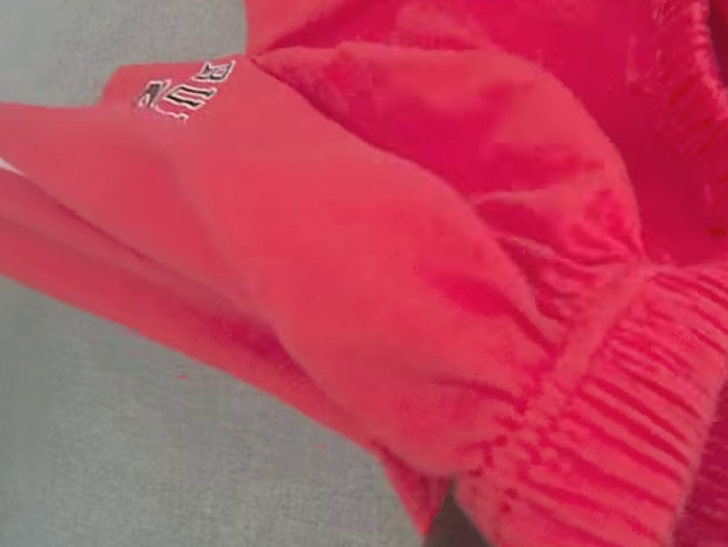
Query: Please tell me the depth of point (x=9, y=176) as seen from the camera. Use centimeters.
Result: Roughly 20.2 cm.
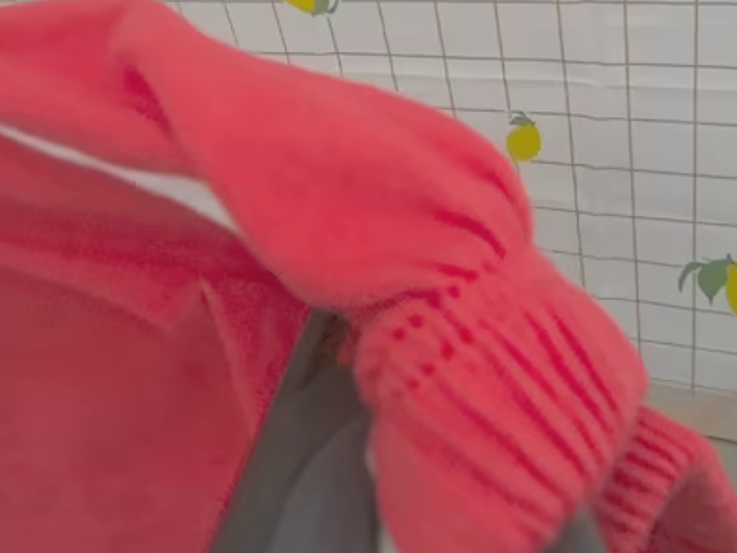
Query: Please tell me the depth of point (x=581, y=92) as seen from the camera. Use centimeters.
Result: Roughly 70.6 cm.
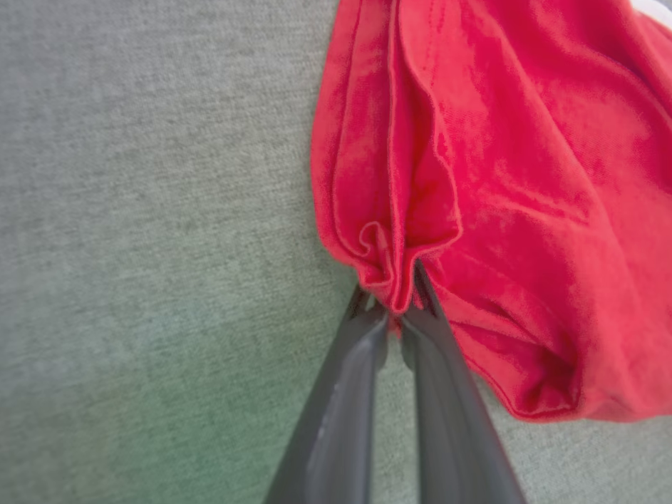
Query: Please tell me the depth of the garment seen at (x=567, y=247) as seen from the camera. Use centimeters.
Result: Roughly 9.6 cm.
